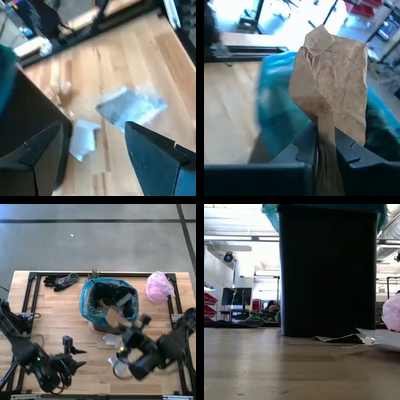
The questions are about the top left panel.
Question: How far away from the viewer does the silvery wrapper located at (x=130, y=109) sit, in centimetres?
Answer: about 43.3 centimetres

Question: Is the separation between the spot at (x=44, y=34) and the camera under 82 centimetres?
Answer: yes

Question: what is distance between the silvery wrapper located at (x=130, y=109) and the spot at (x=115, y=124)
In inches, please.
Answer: about 2.1 inches

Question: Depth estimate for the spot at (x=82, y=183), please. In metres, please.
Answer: about 0.380 metres

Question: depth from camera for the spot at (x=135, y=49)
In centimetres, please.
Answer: about 52.8 centimetres

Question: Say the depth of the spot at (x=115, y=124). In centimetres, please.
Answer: about 42.6 centimetres

